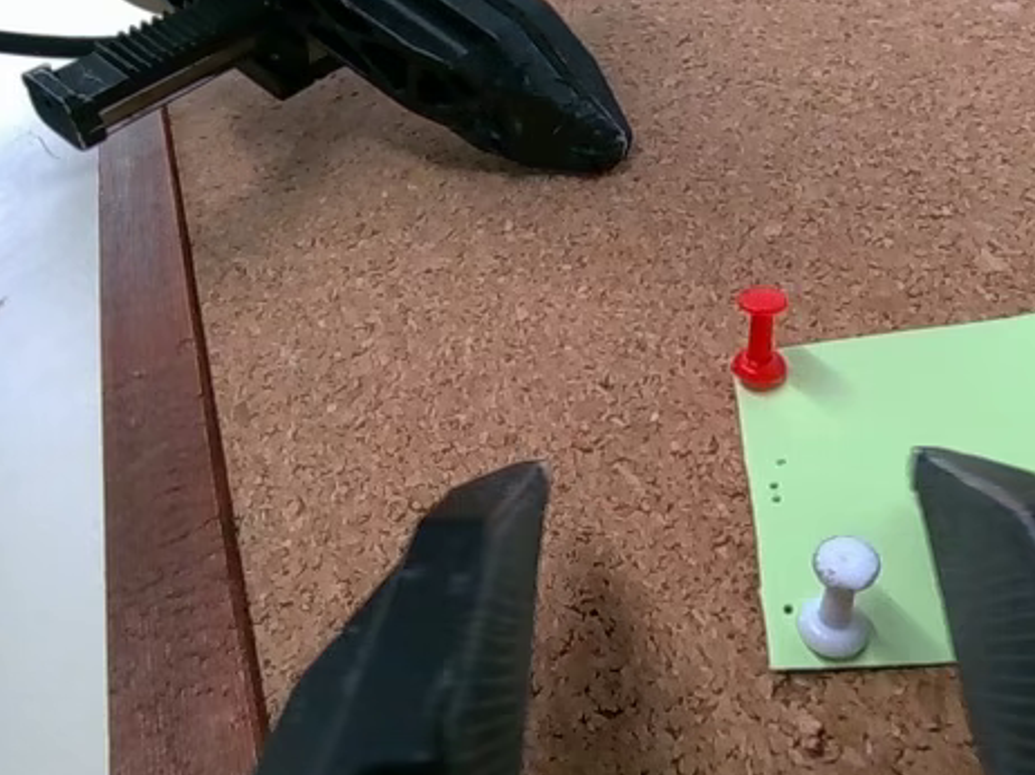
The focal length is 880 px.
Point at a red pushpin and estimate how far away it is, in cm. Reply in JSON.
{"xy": [760, 368], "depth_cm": 12.4}
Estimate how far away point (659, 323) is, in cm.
13.9
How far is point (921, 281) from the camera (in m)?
0.13
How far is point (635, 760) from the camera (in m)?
0.09
